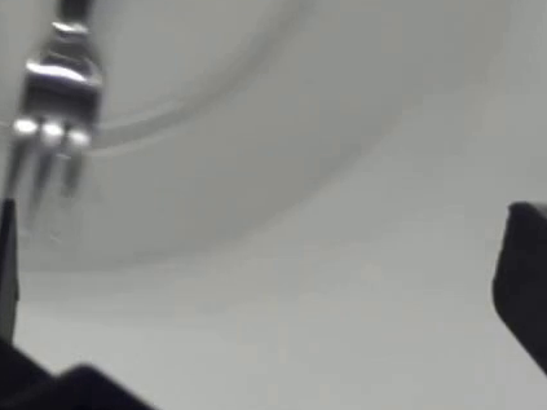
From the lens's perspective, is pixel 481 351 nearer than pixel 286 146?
No

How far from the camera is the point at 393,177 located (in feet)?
1.020

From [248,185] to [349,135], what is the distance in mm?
34

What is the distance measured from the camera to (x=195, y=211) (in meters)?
0.287

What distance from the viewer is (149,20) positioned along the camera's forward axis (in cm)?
27.6

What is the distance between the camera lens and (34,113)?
0.919 ft

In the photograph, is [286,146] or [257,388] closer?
[286,146]

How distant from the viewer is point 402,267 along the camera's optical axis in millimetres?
323

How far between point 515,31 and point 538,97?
2.3 cm

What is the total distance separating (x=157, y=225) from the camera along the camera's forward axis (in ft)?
0.945

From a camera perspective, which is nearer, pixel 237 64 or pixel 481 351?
pixel 237 64

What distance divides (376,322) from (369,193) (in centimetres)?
4.8

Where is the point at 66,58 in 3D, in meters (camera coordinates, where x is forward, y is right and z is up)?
(0.276, -0.066, 0.047)

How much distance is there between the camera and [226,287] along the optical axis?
322mm

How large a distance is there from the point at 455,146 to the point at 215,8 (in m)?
0.092

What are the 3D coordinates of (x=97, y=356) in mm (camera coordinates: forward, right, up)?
(328, -65, -56)

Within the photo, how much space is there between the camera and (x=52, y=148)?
0.929ft

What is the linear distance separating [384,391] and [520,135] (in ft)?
0.337

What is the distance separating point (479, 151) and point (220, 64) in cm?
9.0

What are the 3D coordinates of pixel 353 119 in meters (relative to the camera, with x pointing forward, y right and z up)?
(0.279, 0.023, 0.026)

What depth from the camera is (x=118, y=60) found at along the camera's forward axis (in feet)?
0.917
